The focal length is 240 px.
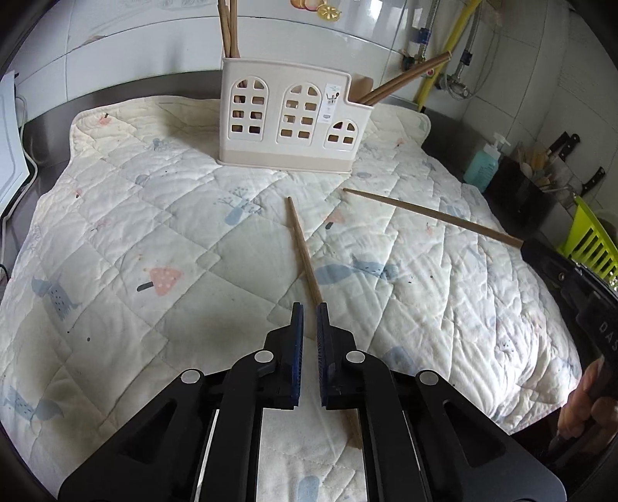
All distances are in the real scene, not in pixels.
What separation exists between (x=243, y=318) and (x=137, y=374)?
0.291ft

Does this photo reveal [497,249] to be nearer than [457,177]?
Yes

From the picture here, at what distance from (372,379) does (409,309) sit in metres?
0.141

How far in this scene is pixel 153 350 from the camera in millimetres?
123

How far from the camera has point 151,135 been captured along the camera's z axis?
0.307 m

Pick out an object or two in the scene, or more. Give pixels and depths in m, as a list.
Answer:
- holder [293, 119]: 0.259 m

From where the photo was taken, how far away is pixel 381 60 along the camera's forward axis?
37.2 cm

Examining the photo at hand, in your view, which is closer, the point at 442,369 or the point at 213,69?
the point at 442,369

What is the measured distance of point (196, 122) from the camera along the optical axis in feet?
1.096

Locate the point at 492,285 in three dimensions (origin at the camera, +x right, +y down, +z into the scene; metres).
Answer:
(0.229, 0.045, 0.236)

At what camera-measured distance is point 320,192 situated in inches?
11.11

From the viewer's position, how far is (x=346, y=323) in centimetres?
17.4

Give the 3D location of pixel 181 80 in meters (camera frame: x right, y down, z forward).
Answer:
(-0.217, -0.285, 0.279)

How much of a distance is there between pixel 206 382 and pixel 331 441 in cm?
9.8

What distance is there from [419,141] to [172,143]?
0.558m

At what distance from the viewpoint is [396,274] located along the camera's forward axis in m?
0.217

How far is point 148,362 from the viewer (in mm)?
117

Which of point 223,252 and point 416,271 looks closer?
point 223,252
